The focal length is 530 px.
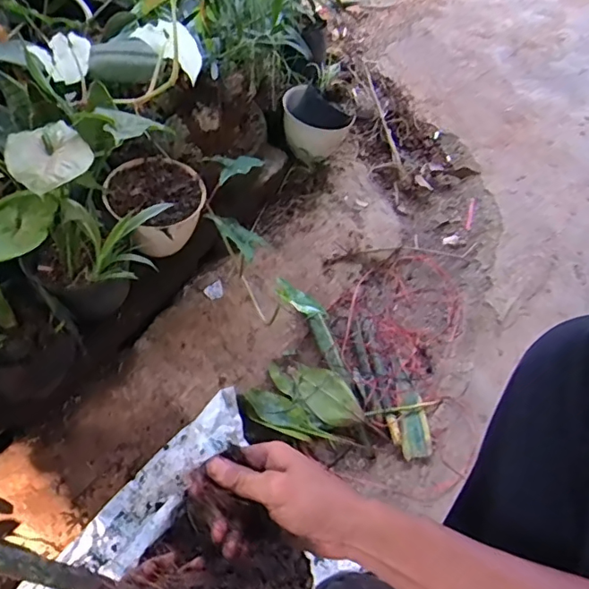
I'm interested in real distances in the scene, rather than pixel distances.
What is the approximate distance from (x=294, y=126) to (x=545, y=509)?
0.84 m

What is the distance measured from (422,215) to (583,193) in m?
0.36

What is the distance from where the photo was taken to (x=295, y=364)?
0.88 meters

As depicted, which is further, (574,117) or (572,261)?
(574,117)

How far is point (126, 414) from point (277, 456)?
41.3cm

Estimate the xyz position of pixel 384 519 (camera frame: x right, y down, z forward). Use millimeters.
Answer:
(68, 170, 398)

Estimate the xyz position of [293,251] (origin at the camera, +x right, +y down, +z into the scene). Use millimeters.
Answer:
(-3, -81, 992)

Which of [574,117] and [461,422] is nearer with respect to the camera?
[461,422]

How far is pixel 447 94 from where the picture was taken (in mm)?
1317

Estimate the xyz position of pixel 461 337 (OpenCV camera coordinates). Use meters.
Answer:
(0.298, 0.076, 0.943)

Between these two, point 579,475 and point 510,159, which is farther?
point 510,159

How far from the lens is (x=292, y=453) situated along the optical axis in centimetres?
42.4

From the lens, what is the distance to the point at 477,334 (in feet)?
3.05

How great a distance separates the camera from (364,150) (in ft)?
3.88

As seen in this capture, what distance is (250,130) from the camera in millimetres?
931

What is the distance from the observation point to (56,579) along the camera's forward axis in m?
0.34

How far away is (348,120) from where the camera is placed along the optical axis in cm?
102.3

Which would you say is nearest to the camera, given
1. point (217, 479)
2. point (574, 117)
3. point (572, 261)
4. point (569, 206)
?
point (217, 479)

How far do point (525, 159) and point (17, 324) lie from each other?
1.07 m

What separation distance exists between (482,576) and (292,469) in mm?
156

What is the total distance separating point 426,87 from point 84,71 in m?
0.89

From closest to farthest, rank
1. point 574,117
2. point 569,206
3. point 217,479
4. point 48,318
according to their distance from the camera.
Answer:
point 217,479 → point 48,318 → point 569,206 → point 574,117

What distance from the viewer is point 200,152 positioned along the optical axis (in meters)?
0.90
